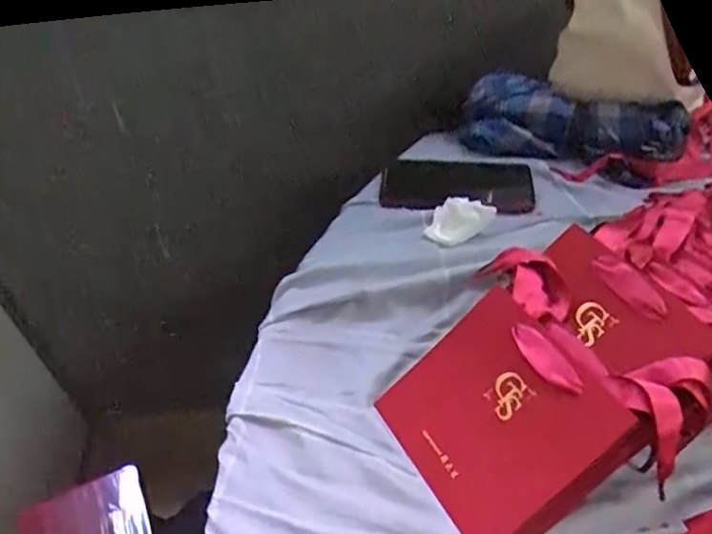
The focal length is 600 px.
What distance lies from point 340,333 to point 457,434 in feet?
0.465

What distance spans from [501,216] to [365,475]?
0.299 meters

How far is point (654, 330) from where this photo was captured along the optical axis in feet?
1.420

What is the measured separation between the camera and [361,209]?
0.651 metres

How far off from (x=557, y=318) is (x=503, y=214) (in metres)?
0.183

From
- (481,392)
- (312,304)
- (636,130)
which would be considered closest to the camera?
(481,392)

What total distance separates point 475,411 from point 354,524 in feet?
0.385

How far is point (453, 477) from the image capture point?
1.422 feet

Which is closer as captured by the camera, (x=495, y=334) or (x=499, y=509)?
(x=499, y=509)

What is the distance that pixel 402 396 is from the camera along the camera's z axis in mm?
476

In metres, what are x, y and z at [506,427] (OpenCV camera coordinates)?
(0.106, 0.114, 0.426)

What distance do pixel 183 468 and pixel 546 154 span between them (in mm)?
634

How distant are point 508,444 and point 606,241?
0.176m

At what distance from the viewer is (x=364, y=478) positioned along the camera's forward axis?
43.9 cm

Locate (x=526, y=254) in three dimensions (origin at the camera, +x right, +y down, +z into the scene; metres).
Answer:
(0.138, -0.010, 0.487)

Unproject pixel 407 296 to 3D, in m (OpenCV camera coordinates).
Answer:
(0.046, 0.026, 0.547)

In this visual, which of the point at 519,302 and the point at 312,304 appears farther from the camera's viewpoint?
the point at 312,304

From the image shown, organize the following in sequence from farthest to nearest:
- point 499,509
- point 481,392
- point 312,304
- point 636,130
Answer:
point 636,130 > point 312,304 > point 481,392 > point 499,509

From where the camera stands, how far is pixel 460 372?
456 mm

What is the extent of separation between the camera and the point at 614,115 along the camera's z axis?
2.153ft

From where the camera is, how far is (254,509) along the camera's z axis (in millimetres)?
431

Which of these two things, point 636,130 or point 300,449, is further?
point 636,130

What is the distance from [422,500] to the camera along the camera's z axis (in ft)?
1.399
